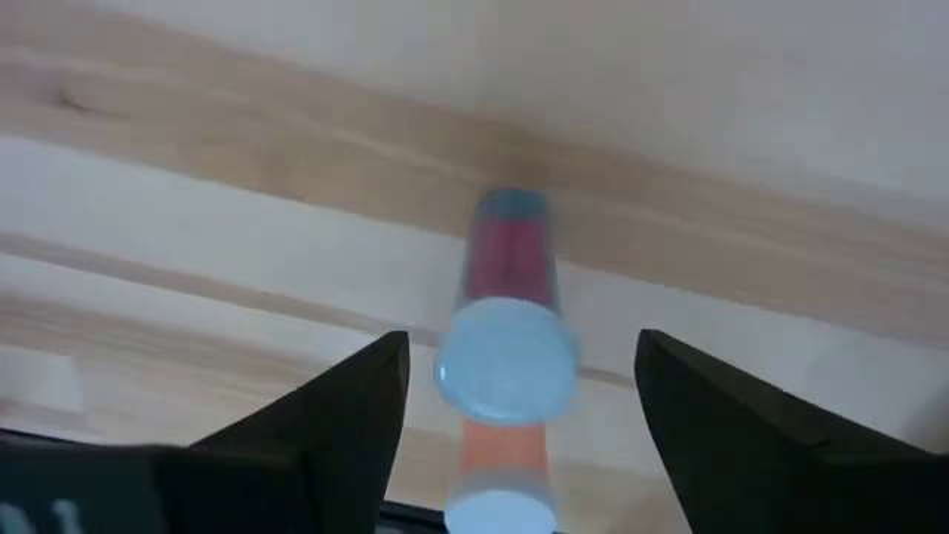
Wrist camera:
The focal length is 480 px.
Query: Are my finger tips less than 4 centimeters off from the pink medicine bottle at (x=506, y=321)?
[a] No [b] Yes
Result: b
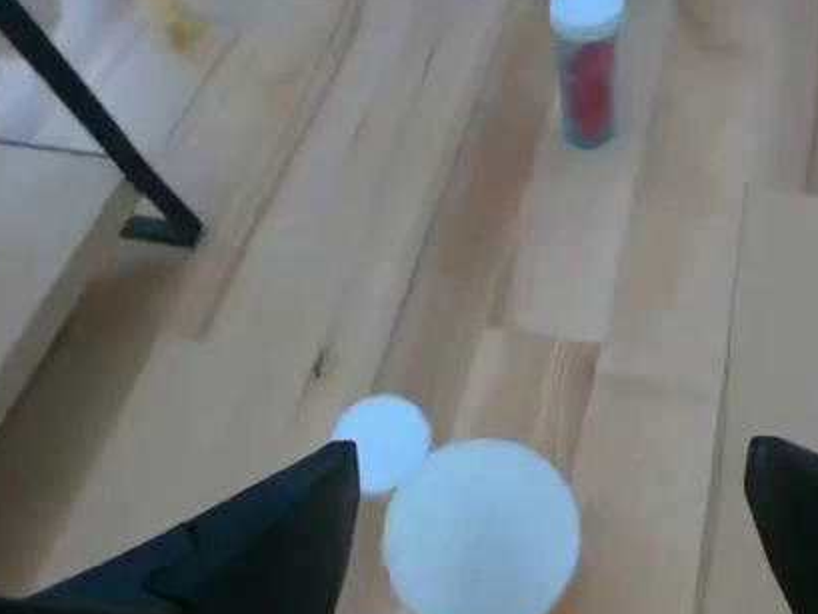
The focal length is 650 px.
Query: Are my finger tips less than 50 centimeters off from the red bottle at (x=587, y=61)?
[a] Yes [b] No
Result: a
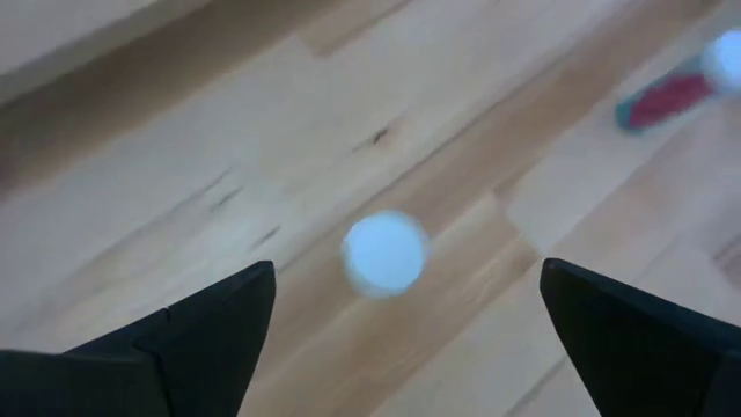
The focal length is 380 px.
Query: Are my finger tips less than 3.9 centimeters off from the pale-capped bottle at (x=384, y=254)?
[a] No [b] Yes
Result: b
